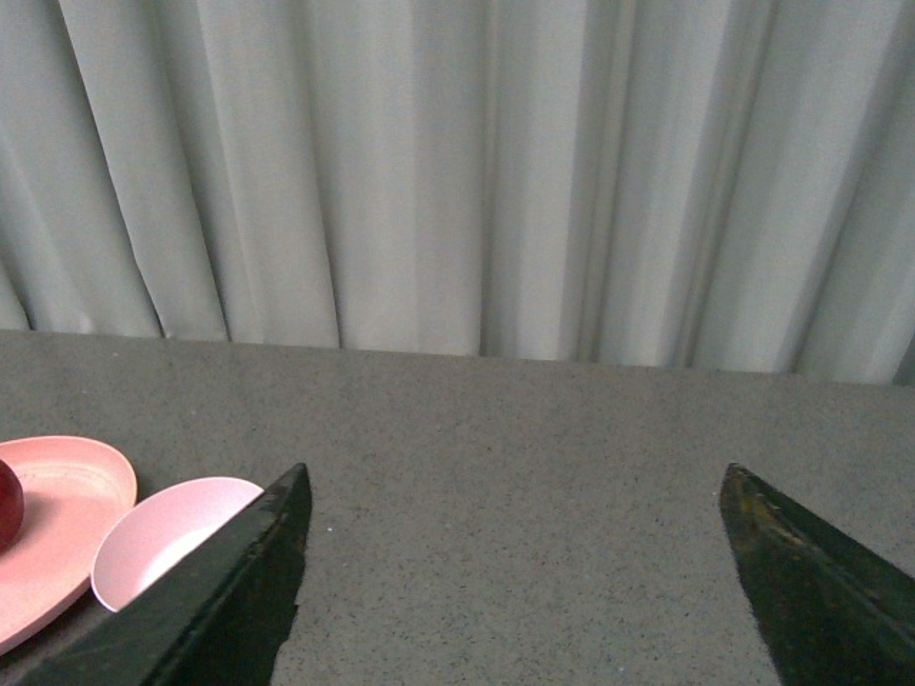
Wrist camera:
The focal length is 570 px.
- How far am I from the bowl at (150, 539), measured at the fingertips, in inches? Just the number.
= 16.1
